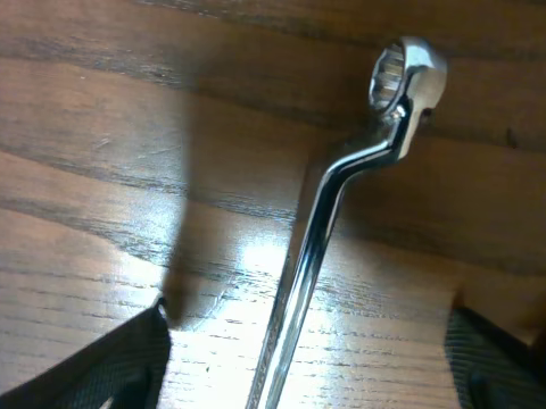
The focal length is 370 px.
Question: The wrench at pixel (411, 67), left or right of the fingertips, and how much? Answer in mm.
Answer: The off-center distance of the wrench at pixel (411, 67) from the gripper centerline is 19 millimetres right.

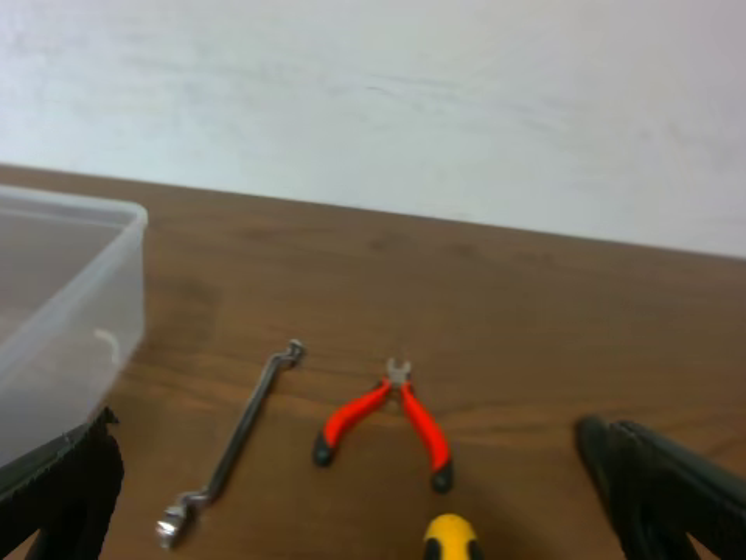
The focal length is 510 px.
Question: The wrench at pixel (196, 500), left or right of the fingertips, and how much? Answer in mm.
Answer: The off-center distance of the wrench at pixel (196, 500) from the gripper centerline is 84 millimetres left.

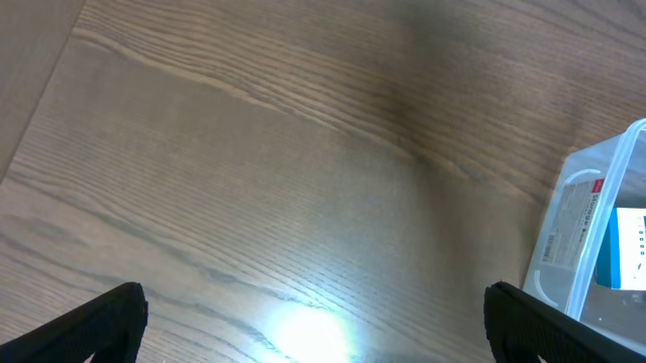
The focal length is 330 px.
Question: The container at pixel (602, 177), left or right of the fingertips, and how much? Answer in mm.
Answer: The off-center distance of the container at pixel (602, 177) from the gripper centerline is 244 millimetres right.

